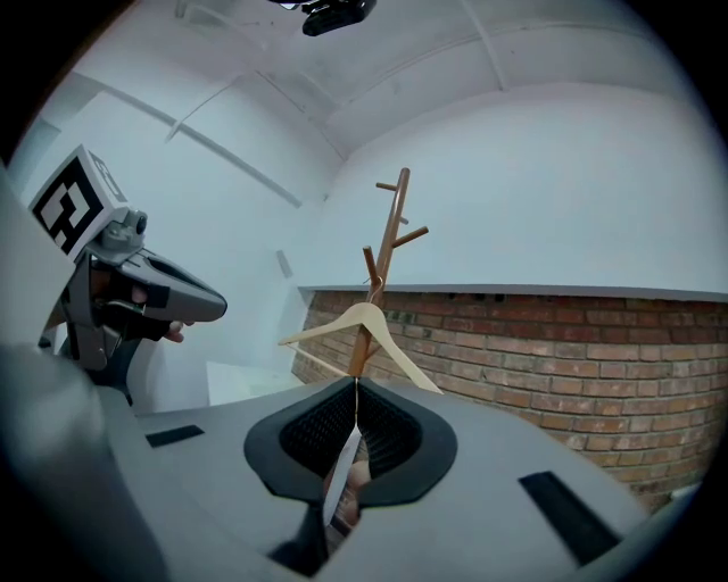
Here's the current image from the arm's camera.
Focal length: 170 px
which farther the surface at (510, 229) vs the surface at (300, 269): surface at (300, 269)
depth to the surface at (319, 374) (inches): 38.6
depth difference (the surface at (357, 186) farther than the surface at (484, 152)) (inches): 24.0
